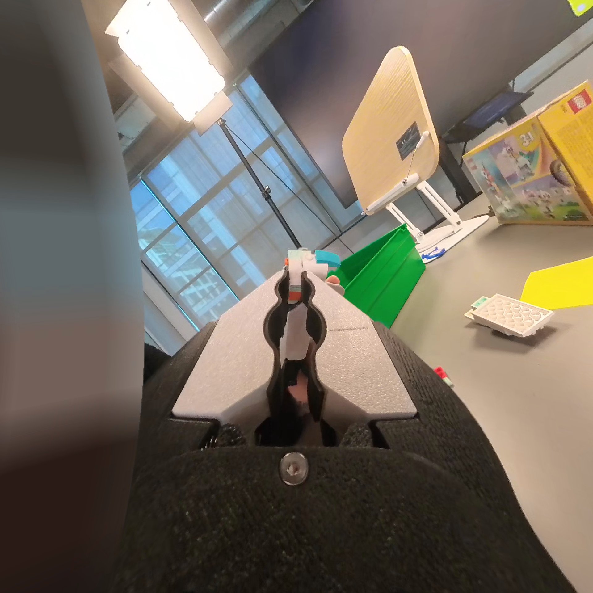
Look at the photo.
From the camera, how far is the point at x=522, y=166? (Unit: metres) Its depth is about 0.32 meters.
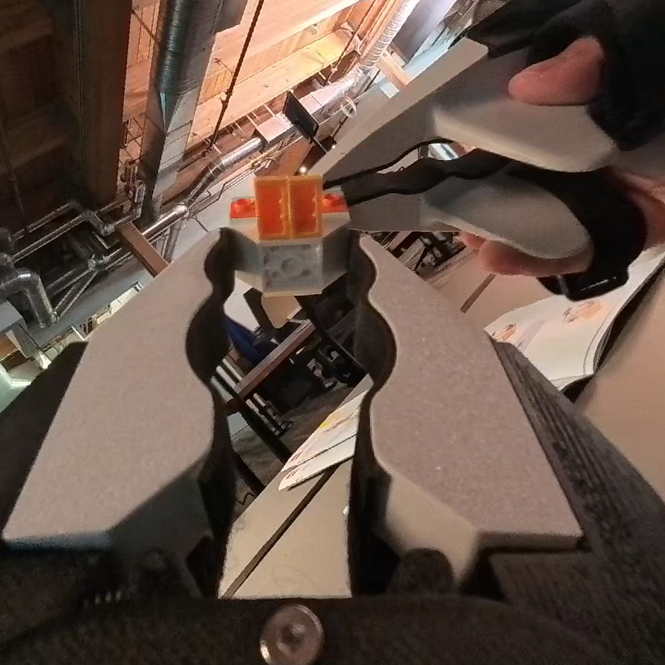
From the camera, how far is the point at x=345, y=535? (Unit: metres) Its depth is about 0.38 meters.
